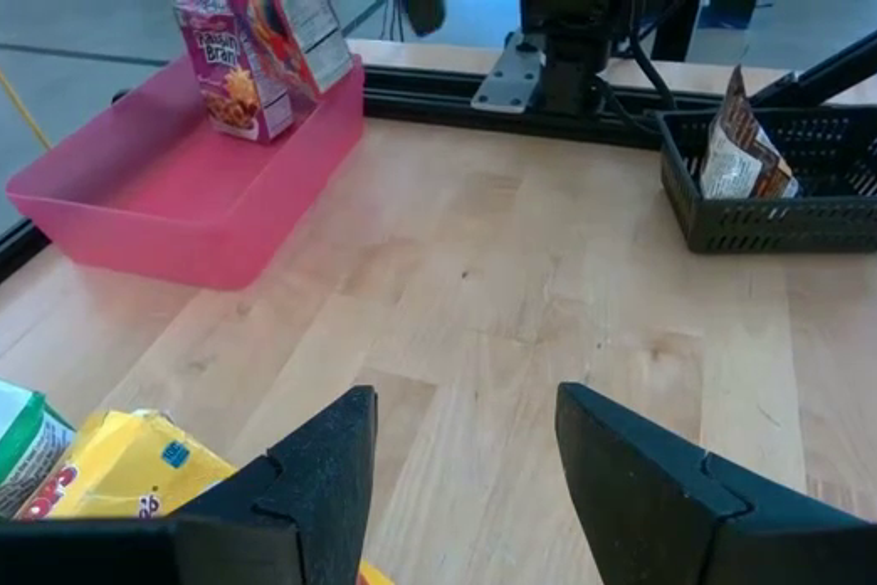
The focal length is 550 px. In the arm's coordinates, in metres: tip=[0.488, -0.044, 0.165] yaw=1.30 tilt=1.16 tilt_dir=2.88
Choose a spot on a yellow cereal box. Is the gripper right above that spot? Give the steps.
Yellow cereal box: at (123, 479)
Spot straight below the gripper: below the image
Gap right in the image ≈ -0.100 m
Gap up in the image ≈ 0.016 m
Image right, in the arm's axes = (cos(yaw), sin(yaw)) = (cos(1.30), sin(1.30)) = (0.267, 0.964)
Image up, in the arm's axes = (-sin(yaw), cos(yaw)) = (-0.964, 0.267)
Move = gap right × image right + gap up × image up = -0.100 × (0.267, 0.964) + 0.016 × (-0.964, 0.267) = (-0.042, -0.092) m
Goal = tip + move = (0.488, -0.044) + (-0.042, -0.092) = (0.446, -0.136) m
Distance to move = √((-0.042)² + (-0.092)²) = 0.101 m
Lined up (within 0.02 m)? 0.101 ≥ 0.02, so no
